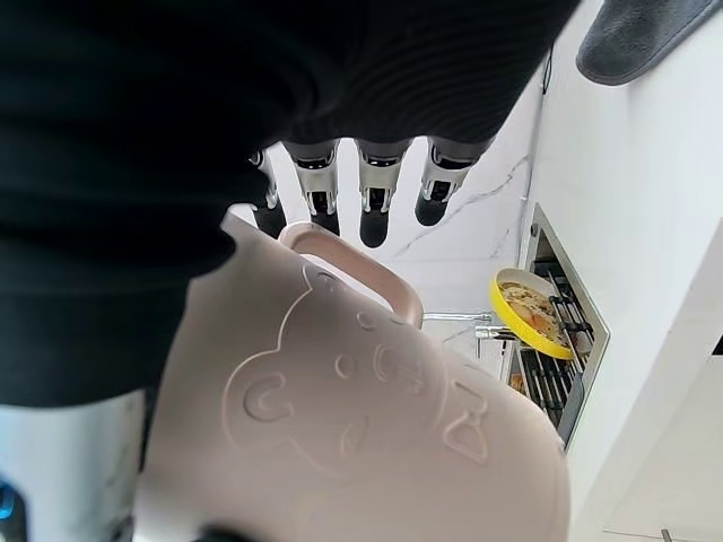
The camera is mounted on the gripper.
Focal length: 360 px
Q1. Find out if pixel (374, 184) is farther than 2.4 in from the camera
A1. Yes

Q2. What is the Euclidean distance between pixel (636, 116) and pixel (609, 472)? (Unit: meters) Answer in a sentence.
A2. The straight-line distance between pixel (636, 116) and pixel (609, 472) is 0.378 m.

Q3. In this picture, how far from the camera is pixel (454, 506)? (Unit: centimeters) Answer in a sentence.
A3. Pixel (454, 506) has a depth from the camera of 7.3 cm.

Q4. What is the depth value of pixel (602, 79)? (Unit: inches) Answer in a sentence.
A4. The camera sees pixel (602, 79) at a depth of 13.5 in.

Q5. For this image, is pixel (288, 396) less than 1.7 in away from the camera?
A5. No

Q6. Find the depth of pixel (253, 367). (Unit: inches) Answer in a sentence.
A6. The camera sees pixel (253, 367) at a depth of 2.9 in.

